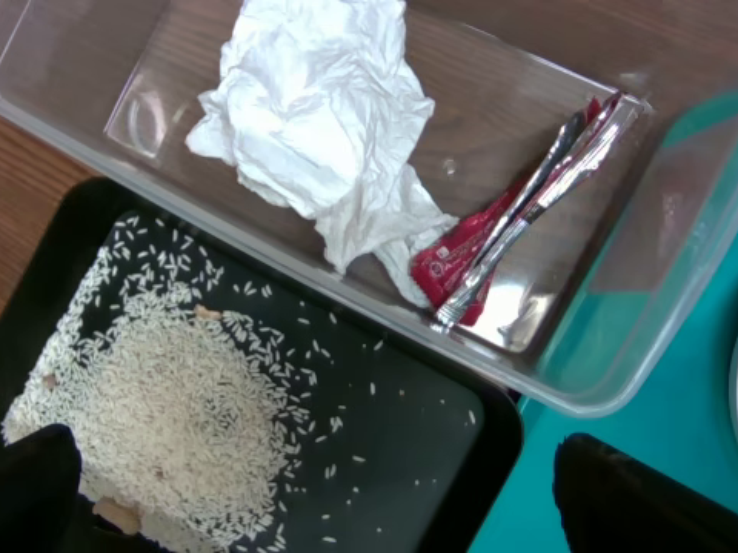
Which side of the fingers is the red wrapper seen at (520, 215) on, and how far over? Right 9.6 cm.
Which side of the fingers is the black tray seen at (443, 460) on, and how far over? Right 6.9 cm.
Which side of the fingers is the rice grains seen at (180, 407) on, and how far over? Left 8.2 cm.
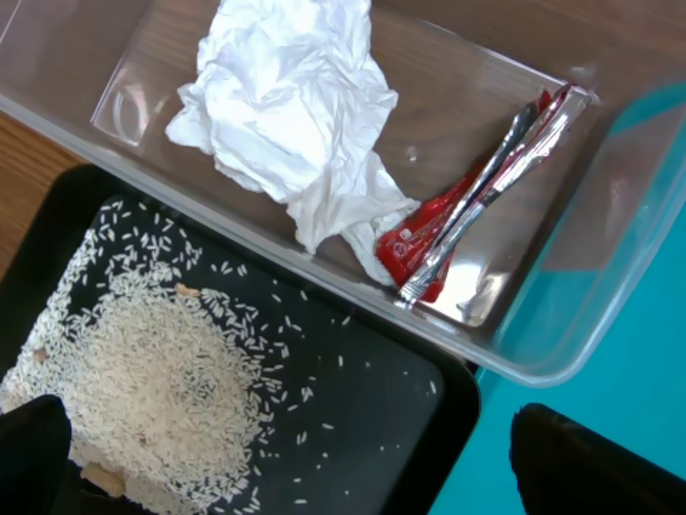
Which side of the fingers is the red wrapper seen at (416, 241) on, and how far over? Right 7.0 cm.
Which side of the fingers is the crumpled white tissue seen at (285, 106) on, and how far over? Left 0.4 cm.
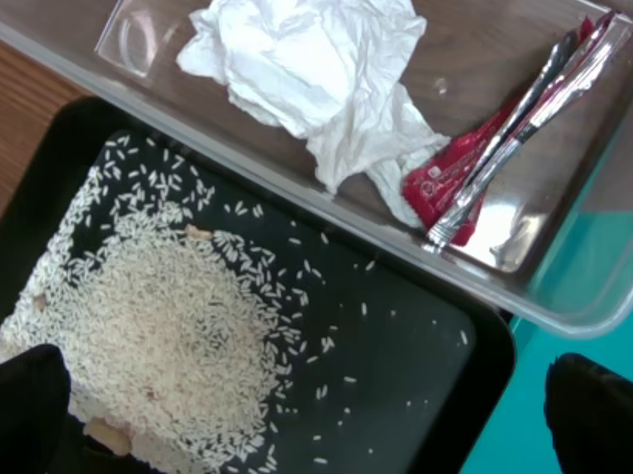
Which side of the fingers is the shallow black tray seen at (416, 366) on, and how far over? Right 5.9 cm.
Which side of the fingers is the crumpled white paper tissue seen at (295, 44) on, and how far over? Left 0.8 cm.
